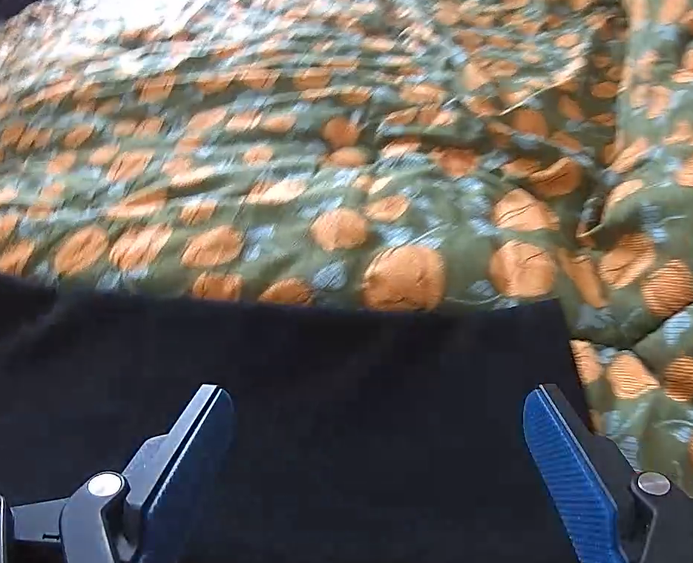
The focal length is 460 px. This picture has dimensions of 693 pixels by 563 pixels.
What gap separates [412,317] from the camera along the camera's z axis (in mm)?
229

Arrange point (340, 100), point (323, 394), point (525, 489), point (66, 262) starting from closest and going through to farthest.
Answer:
point (525, 489) → point (323, 394) → point (66, 262) → point (340, 100)

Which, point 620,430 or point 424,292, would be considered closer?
point 620,430

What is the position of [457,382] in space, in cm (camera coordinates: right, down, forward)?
(5.1, 4.7, 20.5)

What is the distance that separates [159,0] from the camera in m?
0.88

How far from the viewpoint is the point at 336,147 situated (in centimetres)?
40.9

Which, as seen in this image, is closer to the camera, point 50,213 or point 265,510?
point 265,510

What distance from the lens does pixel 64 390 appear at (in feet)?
0.71

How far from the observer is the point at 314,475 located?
183 millimetres

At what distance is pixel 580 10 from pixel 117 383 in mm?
750

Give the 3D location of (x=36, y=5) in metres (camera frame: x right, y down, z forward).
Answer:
(-1.127, -0.962, 1.123)

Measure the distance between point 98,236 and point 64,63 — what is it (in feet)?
1.85

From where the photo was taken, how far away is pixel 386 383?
0.21m

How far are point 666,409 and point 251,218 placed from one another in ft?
0.92

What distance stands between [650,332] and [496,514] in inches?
5.94

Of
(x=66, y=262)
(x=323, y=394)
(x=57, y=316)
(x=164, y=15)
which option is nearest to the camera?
(x=323, y=394)

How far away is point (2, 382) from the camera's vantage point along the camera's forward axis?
22.2cm

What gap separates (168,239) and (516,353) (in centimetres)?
23.8

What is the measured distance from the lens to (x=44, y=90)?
544mm

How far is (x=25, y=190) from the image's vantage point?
38.8 cm

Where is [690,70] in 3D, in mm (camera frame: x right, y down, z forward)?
(295, -183, 281)

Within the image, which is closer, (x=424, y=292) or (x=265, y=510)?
(x=265, y=510)

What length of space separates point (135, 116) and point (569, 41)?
0.59 meters
